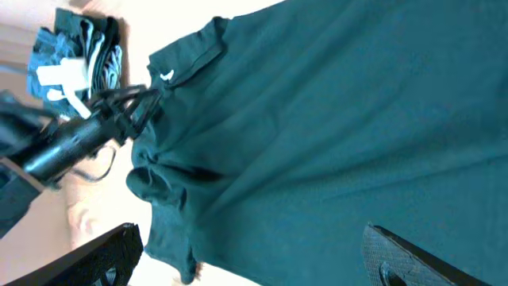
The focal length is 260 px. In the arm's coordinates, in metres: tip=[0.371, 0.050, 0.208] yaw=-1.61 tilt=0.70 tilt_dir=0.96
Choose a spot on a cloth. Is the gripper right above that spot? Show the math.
Cloth: at (327, 129)
Where the gripper would land: (372, 164)
Gap right in the picture ≈ -0.049 m
Gap up in the picture ≈ 0.036 m
Picture right, in the arm's axes = (cos(yaw), sin(yaw)) = (cos(-1.61), sin(-1.61)) = (-0.039, -0.999)
Picture up, in the arm's axes = (-sin(yaw), cos(yaw)) = (0.999, -0.039)
Move = gap right × picture right + gap up × picture up = -0.049 × (-0.039, -0.999) + 0.036 × (0.999, -0.039) = (0.038, 0.048) m
New position = tip + move = (0.371, 0.050) + (0.038, 0.048) = (0.409, 0.098) m
Distance to move = √(0.038² + 0.048²) = 0.061 m
Lined up (within 0.02 m)? 0.061 ≥ 0.02, so no
